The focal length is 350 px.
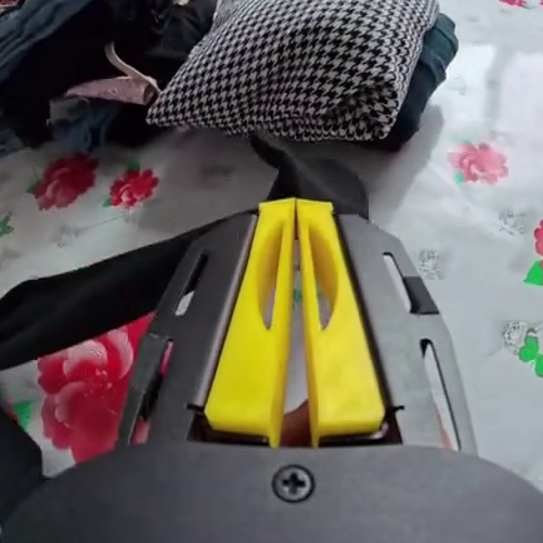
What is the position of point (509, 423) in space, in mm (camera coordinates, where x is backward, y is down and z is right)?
(-250, 138, 199)

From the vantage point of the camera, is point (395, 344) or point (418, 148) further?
point (418, 148)

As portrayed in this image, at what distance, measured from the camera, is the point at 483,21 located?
0.52 metres

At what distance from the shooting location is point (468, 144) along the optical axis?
385 mm

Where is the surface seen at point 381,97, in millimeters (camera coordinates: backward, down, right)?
(-265, -146, 95)

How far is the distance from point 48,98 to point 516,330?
0.65 m

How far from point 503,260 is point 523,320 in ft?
0.22

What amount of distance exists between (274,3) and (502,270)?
14.11 inches

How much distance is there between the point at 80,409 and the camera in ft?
1.07

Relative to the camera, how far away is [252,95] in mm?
317

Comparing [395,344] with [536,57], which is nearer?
[395,344]

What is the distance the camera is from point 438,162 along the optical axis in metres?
0.38

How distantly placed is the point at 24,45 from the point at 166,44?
0.688ft

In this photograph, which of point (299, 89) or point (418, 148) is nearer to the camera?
point (299, 89)

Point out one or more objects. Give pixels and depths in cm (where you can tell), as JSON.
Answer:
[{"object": "black pants", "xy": [53, 319]}, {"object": "houndstooth cushion", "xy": [316, 49], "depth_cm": 26.0}]

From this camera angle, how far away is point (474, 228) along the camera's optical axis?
336mm

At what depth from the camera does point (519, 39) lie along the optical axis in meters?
0.47

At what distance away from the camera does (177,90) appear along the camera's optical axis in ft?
1.09
